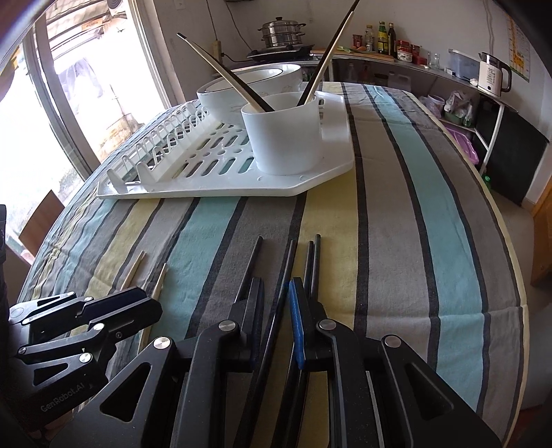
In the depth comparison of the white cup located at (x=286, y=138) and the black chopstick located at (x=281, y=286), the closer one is the black chopstick.
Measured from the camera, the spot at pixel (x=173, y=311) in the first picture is 0.13 meters away.
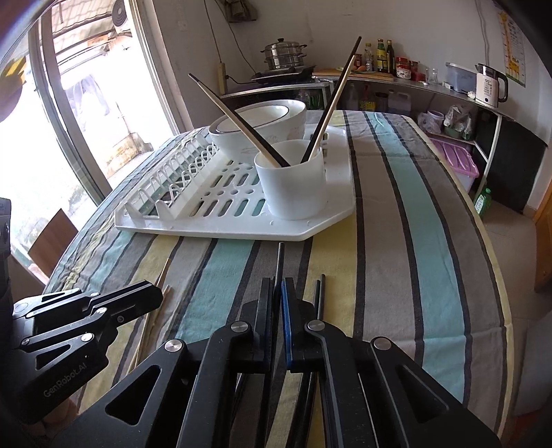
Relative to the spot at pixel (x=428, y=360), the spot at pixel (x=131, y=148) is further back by 2.82 meters.
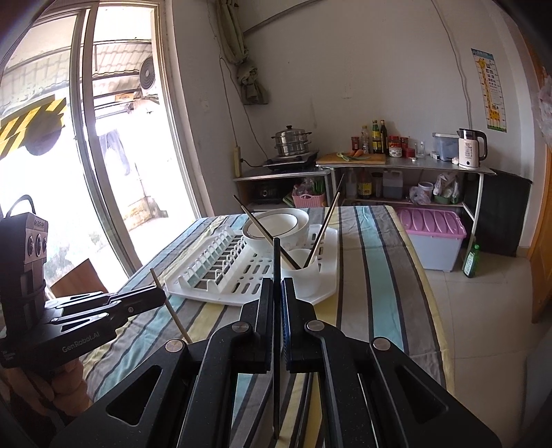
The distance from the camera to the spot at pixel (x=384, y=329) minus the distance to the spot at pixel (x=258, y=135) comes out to -1.52 meters.
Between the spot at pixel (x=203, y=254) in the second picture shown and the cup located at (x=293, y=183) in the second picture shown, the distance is 0.12 meters.
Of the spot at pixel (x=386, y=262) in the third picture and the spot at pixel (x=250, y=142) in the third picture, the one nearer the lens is the spot at pixel (x=386, y=262) in the third picture.
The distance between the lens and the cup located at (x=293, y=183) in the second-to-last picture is 0.18 meters.
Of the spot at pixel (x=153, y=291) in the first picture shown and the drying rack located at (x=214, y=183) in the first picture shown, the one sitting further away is the drying rack located at (x=214, y=183) in the first picture shown.
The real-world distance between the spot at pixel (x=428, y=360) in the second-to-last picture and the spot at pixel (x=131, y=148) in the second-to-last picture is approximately 4.17 meters.
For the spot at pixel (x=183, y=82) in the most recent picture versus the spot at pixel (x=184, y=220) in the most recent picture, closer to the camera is the spot at pixel (x=183, y=82) in the most recent picture.
